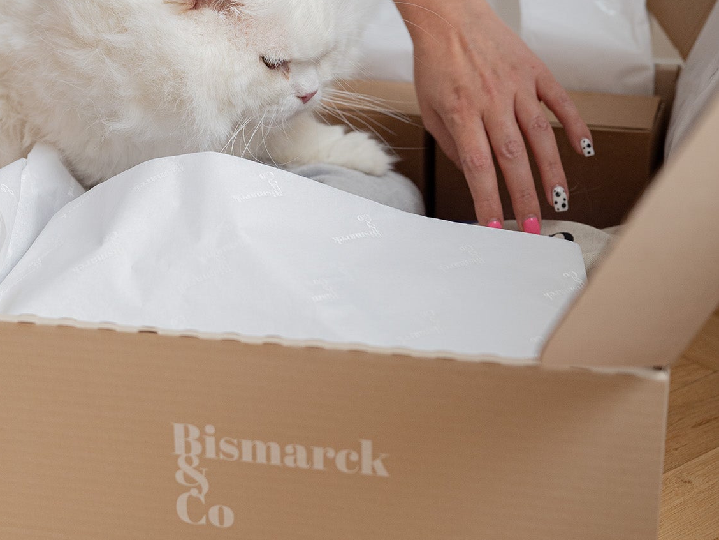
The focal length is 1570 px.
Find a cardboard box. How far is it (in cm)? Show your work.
Location: (584, 177)
Endpoints: (433, 210), (663, 136)
Size in the image = sqrt((663 - 433)^2 + (210 - 136)^2) = 242 px
Real size: about 13.4 cm
Depth = focal length * real size / size in the image = 1570 * 13.4 / 242 = 86.9 cm
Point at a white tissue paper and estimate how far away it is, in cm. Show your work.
Location: (285, 266)
Endpoints: (36, 240), (576, 286)
Size in the image = sqrt((576 - 36)^2 + (286 - 240)^2) = 542 px
Real size: about 24.6 cm
Depth = focal length * real size / size in the image = 1570 * 24.6 / 542 = 71.3 cm
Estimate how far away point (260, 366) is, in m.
0.651
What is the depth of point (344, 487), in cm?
66.2
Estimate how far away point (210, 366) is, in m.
0.655
